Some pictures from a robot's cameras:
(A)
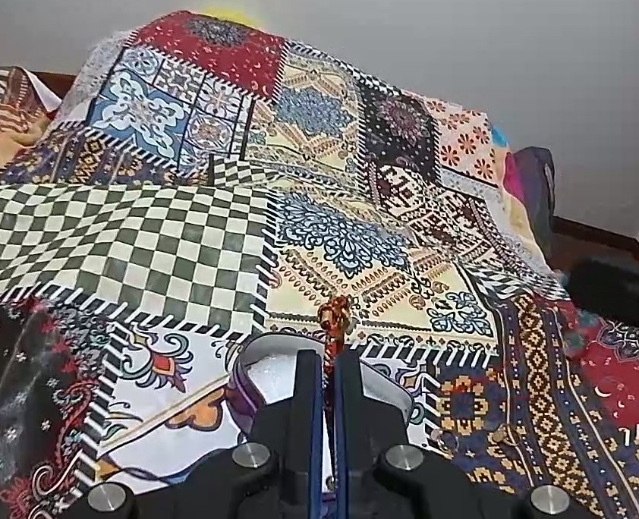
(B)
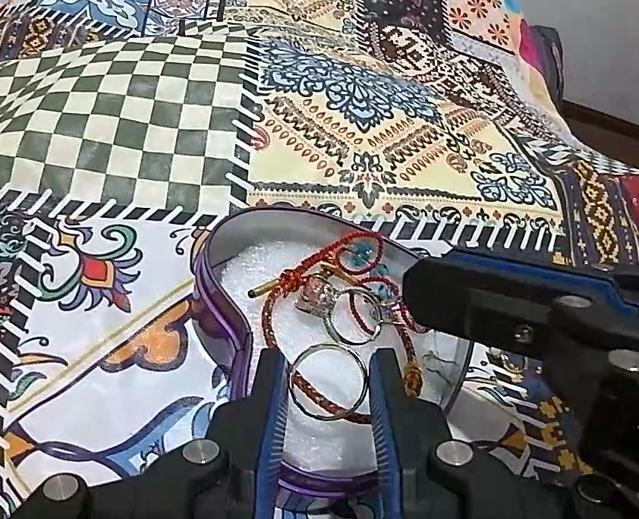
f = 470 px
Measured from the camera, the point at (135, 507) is 65 mm away.
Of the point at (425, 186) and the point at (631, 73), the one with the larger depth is the point at (631, 73).
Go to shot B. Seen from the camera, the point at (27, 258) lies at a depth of 159 mm.
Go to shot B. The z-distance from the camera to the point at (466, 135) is 269 mm.
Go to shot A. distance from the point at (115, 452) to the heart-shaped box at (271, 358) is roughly 100 mm
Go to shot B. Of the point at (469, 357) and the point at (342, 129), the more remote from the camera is the point at (342, 129).
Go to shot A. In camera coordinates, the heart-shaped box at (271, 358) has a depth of 255 mm.
